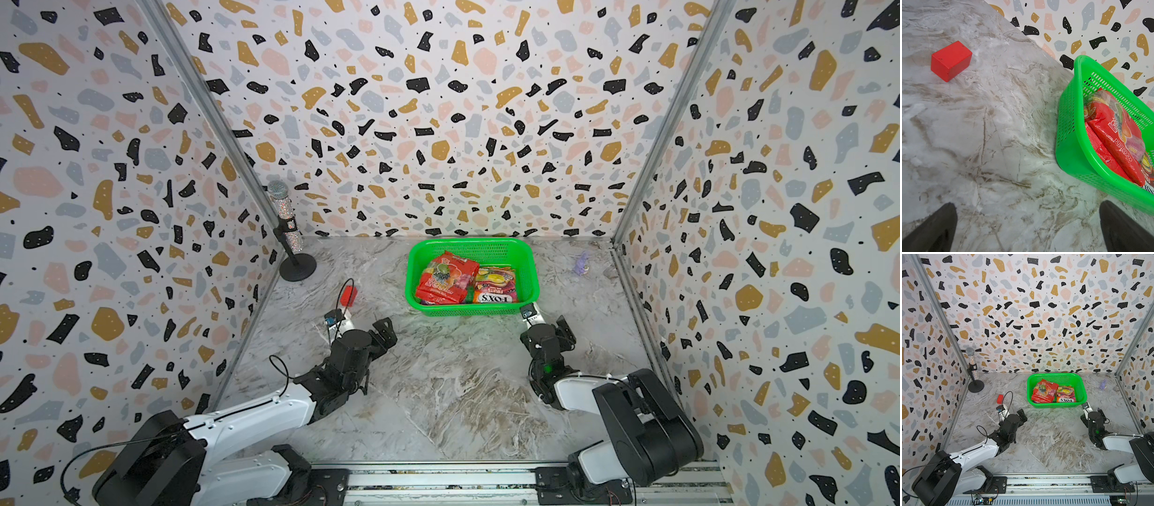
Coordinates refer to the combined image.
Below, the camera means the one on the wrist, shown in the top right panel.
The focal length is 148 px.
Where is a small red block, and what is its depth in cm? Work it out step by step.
Position in the image: (950, 60)
Endpoints: (933, 72), (967, 48)
Size in the image = √((967 - 933)² + (72 - 48)²) = 42 px
True size ≈ 6.3 cm
Distance = focal length · true size / size in the image = 148 · 6.3 / 42 = 22.2 cm
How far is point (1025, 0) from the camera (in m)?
0.38
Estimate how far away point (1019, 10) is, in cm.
40.1
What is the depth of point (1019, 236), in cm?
18.4
